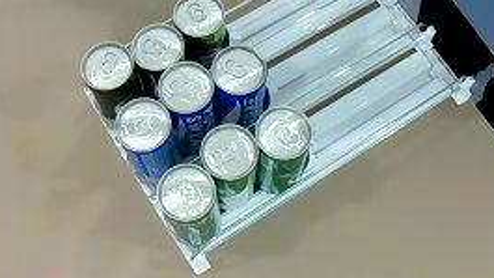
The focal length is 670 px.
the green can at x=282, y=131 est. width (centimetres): 4
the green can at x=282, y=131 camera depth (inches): 24
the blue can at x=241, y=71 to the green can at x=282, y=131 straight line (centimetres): 7
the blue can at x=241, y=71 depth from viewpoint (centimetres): 62
